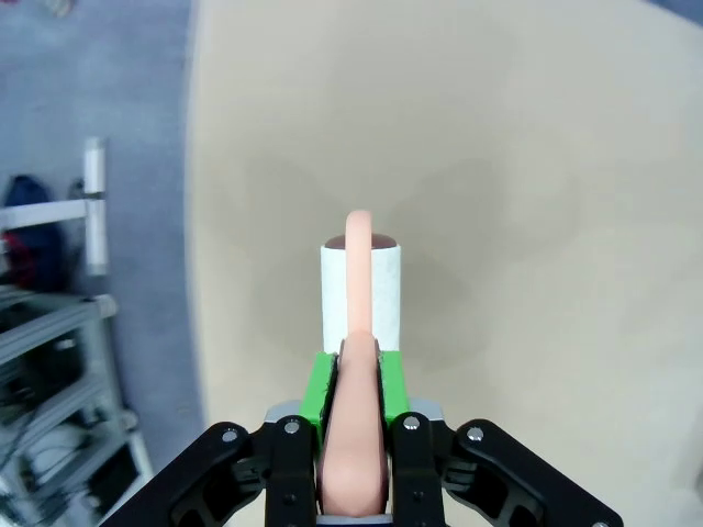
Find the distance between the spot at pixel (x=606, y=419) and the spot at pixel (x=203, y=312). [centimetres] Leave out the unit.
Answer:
35.0
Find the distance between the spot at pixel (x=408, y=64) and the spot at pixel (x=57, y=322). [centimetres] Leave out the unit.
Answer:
126.3
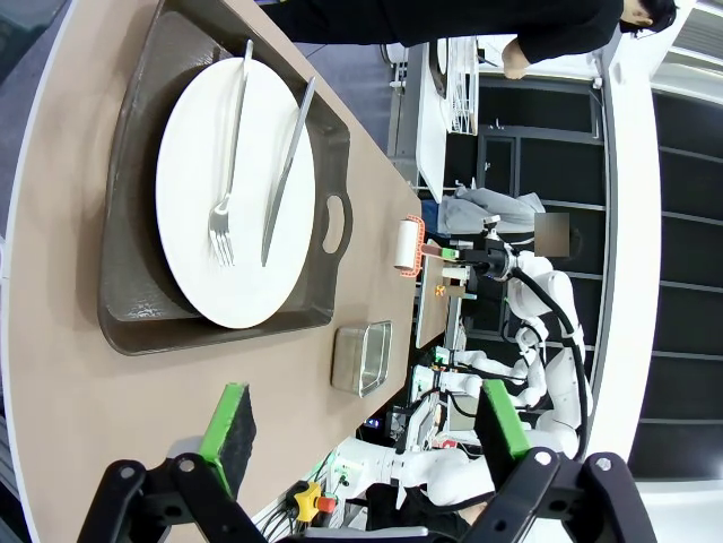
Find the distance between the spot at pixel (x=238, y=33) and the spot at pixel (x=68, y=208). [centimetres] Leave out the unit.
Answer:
22.4
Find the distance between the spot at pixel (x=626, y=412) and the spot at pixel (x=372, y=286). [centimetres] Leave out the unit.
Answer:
402.8
